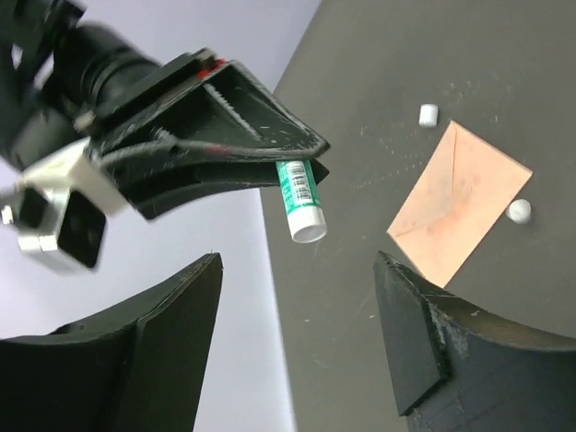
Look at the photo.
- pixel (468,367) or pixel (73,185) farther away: pixel (73,185)
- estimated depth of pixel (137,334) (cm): 7.8
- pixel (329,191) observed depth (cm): 62.2
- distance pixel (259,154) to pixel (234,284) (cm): 64.6
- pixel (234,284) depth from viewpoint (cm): 80.8
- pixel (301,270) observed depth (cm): 69.3
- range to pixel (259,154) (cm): 19.8
